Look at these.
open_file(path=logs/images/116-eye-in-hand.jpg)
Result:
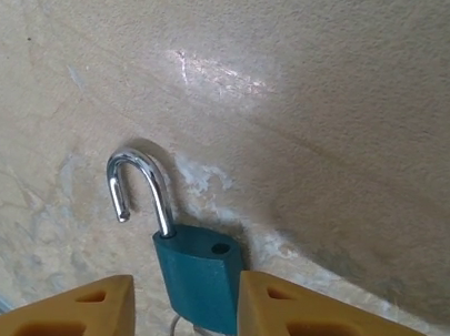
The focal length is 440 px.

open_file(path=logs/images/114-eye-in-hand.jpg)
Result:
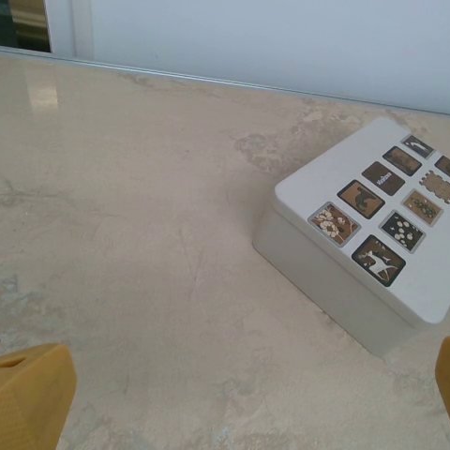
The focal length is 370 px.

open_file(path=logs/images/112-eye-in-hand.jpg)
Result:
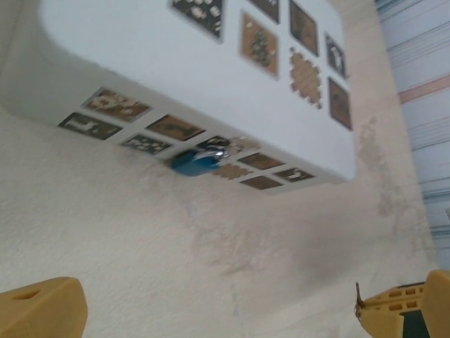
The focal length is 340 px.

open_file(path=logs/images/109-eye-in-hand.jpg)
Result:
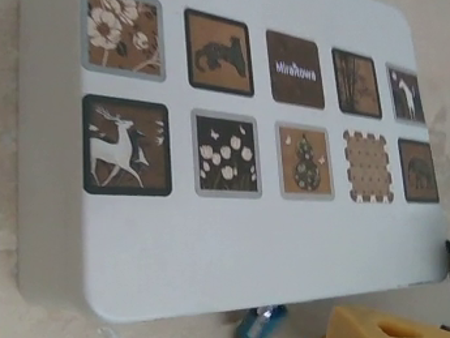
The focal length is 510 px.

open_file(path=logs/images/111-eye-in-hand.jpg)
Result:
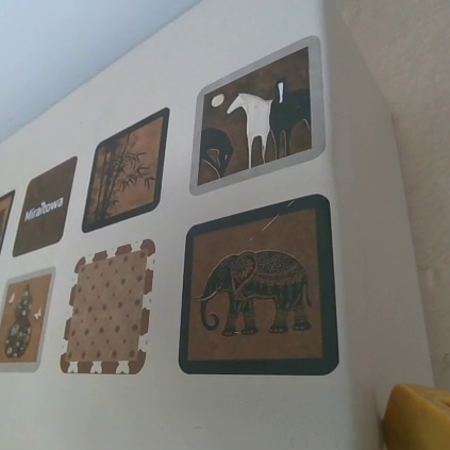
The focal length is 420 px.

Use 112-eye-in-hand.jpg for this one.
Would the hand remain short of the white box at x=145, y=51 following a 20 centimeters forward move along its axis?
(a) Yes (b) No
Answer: b
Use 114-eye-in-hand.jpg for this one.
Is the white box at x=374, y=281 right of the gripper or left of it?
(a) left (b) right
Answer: b
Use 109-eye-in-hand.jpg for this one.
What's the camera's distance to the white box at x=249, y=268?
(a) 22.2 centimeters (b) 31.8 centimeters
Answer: a
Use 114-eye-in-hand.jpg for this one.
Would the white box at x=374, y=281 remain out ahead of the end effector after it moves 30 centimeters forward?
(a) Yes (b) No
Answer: b
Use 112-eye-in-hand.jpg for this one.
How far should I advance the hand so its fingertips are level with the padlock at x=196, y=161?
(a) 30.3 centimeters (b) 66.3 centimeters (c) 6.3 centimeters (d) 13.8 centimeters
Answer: d
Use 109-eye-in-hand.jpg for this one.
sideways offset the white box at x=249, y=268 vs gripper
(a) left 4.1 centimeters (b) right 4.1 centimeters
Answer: b
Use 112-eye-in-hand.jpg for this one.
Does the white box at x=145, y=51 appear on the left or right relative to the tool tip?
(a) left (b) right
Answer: a
